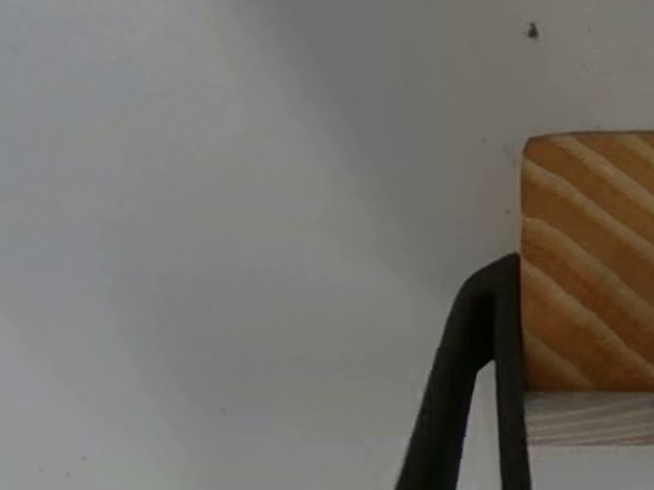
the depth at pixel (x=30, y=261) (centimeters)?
14.0
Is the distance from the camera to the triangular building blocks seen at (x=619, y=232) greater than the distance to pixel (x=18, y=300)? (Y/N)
N
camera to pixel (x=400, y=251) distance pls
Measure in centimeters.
12.9
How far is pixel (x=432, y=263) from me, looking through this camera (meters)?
0.128
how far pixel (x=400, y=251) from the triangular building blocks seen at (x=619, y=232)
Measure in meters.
0.037
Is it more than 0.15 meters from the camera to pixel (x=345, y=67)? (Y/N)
N
